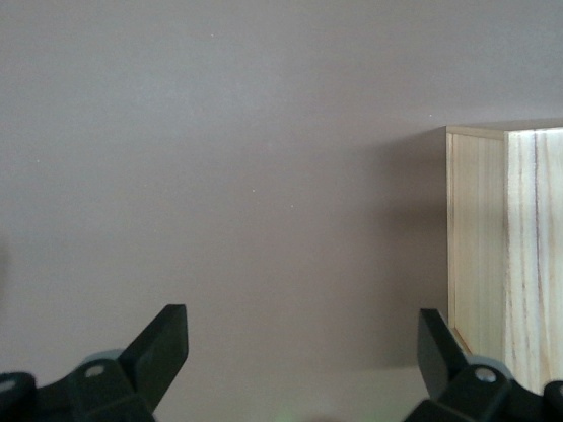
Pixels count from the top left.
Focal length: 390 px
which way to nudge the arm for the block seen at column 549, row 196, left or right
I'm going with right.

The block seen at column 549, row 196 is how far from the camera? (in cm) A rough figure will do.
It's about 41 cm away.

